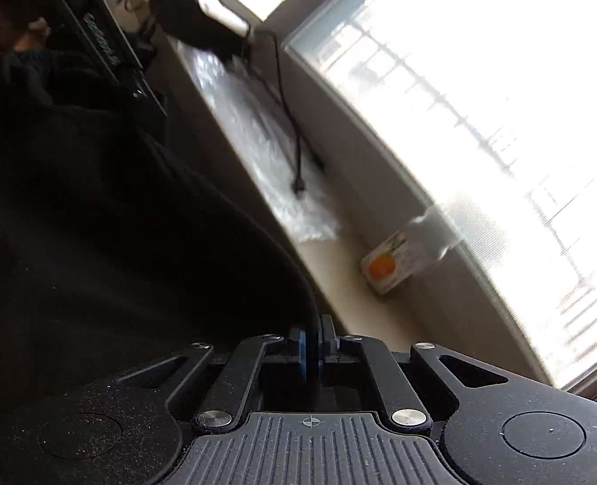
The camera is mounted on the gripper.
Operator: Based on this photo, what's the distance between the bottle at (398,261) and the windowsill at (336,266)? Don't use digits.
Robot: Six centimetres.
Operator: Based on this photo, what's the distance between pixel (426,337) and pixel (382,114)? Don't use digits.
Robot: Twenty-seven centimetres.
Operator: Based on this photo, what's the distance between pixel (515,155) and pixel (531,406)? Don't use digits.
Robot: Thirty-four centimetres.
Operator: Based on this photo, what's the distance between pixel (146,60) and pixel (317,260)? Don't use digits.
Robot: Thirty-four centimetres.
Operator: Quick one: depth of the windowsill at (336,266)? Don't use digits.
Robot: Twenty-six centimetres.
